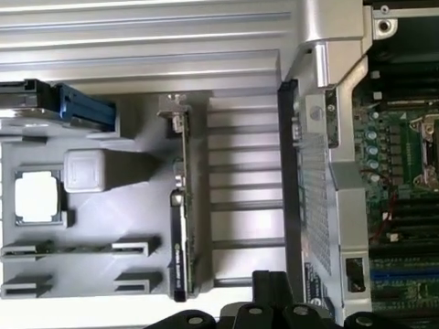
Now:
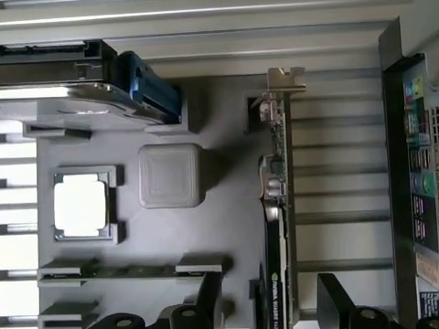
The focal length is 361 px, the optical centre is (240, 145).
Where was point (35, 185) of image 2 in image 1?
[0, 181]
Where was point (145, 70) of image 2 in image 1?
[74, 96]
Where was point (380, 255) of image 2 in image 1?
[276, 235]
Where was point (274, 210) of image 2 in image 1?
[178, 197]
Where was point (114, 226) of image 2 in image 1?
[64, 213]
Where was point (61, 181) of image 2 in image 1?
[21, 177]
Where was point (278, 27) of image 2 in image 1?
[199, 53]
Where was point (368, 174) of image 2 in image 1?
[269, 171]
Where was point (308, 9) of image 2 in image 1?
[223, 39]
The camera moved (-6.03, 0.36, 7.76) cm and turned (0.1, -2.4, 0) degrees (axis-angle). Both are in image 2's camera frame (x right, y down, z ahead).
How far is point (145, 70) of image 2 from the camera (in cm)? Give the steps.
Same point in image 1: (74, 96)
Lens distortion: small
Corrected for the turn = (74, 96) rotated by (-0.1, 2.4, 0) degrees = (92, 98)
Shift in x = 92 - 145 = -53 px
Pixels from centre = 92 - 240 = -148 px
Depth = (focal length × move right - pixels from centre × move ahead) / shift = (361 × (-6.03) - (-148) × 7.76) / (-53) = (-2176.83 - (-1148.48)) / (-53) = -1028.35 / (-53) = 19.4 cm
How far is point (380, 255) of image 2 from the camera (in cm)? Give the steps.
Same point in image 1: (276, 235)
Lens distortion: small
Corrected for the turn = (276, 235) rotated by (-0.1, 2.4, 0) degrees = (291, 236)
Shift in x = 291 - 380 = -89 px
Pixels from centre = 291 - 240 = 51 px
Depth = (focal length × move right - pixels from centre × move ahead) / shift = (361 × (-6.03) - 51 × 7.76) / (-89) = (-2176.83 - 395.76) / (-89) = -2572.59 / (-89) = 28.9 cm
